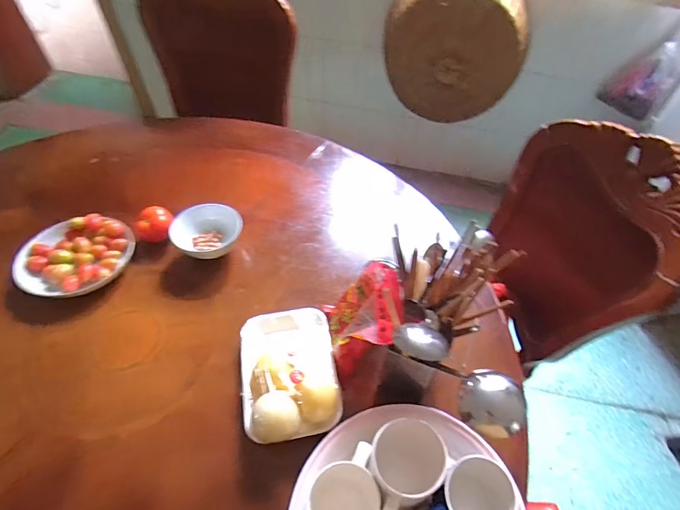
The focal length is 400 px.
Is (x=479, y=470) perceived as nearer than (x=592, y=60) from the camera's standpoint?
Yes

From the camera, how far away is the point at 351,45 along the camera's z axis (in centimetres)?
186.2

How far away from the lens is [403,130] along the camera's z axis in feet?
6.336

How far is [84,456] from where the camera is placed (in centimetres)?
53.2

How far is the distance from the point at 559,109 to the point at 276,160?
146.2 cm

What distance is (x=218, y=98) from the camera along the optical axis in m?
1.303

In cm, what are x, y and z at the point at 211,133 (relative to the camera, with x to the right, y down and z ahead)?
(-32.6, -31.0, 106.2)

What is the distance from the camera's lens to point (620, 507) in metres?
1.170

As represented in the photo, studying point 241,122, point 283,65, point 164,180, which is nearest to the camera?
point 164,180

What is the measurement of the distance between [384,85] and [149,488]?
1804 mm

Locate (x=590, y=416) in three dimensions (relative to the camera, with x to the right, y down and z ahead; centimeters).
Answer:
(92.4, 59.8, 137.1)

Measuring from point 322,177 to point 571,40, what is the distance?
1.386 m

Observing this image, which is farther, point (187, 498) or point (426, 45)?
point (426, 45)

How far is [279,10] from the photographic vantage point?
3.753 feet

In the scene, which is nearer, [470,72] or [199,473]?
[199,473]

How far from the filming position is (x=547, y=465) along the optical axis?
1.255 m

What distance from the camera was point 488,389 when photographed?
403mm

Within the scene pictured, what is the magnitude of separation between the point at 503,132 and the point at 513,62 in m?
0.448

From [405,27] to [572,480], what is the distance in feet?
5.534

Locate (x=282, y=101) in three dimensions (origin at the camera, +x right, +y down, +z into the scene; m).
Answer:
(-0.175, -0.477, 1.279)

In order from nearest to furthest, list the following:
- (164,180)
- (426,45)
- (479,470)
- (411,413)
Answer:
(479,470), (411,413), (164,180), (426,45)

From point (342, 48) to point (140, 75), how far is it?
3.314 feet

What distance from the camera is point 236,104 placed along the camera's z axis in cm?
131.0
